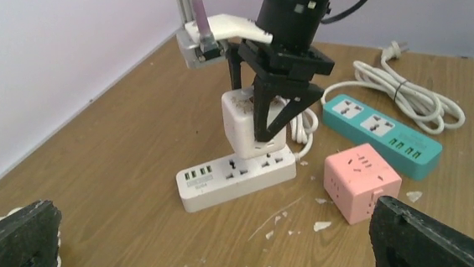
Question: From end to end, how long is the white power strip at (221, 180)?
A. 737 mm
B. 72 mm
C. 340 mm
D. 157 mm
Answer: D

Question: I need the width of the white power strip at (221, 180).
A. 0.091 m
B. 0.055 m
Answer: B

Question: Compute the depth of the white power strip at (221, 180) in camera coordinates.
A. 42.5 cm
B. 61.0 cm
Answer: A

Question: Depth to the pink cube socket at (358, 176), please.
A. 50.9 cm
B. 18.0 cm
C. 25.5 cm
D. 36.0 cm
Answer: D

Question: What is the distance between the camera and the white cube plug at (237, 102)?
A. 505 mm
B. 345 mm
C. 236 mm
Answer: B

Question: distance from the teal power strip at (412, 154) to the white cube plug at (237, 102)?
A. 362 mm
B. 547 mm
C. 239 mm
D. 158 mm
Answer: C

